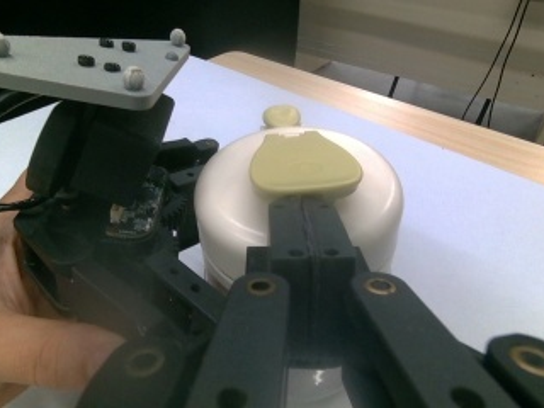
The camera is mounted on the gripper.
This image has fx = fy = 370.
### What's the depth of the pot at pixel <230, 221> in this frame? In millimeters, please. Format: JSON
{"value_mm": 105}

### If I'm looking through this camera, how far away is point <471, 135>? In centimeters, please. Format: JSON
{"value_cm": 40.6}

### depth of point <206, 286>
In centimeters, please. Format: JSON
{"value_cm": 11.7}

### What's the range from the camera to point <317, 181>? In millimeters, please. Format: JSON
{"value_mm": 103}

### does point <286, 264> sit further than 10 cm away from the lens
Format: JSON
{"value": false}

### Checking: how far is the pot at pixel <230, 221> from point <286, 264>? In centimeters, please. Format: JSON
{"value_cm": 3.2}

